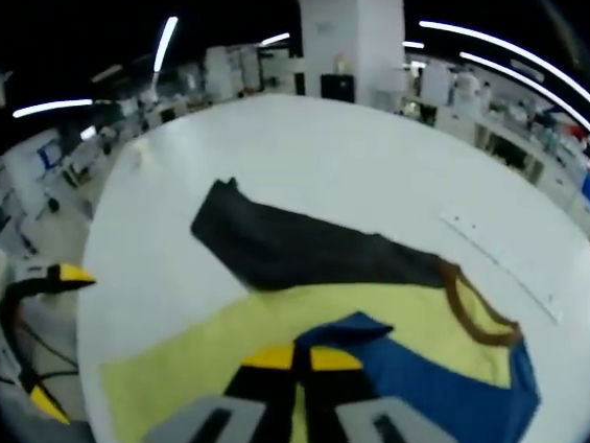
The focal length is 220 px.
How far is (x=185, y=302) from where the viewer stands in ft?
0.71

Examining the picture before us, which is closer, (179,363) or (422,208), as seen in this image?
(179,363)

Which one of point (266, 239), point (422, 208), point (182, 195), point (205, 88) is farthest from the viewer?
point (205, 88)

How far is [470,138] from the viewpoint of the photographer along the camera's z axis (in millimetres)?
1458

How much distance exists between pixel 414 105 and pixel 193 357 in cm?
305.3

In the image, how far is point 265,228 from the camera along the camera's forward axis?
295 millimetres

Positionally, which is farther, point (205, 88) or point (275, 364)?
point (205, 88)

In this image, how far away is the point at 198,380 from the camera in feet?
0.48

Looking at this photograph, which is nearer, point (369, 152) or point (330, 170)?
point (330, 170)

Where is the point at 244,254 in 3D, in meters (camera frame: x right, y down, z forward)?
(-0.062, 0.040, 0.266)

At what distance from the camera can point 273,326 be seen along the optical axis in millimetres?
192

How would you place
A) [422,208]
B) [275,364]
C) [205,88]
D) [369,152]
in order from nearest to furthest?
[275,364] → [422,208] → [369,152] → [205,88]

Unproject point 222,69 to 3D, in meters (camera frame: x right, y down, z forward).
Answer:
(-1.753, -3.807, 4.266)

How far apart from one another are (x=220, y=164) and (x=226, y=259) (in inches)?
12.04

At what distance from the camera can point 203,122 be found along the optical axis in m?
0.94

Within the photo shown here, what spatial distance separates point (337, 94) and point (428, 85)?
102.1 centimetres

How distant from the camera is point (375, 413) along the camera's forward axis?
43mm

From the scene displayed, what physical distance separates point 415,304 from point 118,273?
15.92 inches

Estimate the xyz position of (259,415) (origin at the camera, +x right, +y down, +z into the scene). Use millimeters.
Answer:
(-10, 53, 43)

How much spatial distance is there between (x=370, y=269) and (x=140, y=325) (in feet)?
0.92

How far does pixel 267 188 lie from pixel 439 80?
87.20 inches

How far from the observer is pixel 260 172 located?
0.44 metres

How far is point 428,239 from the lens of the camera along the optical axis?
26.8cm
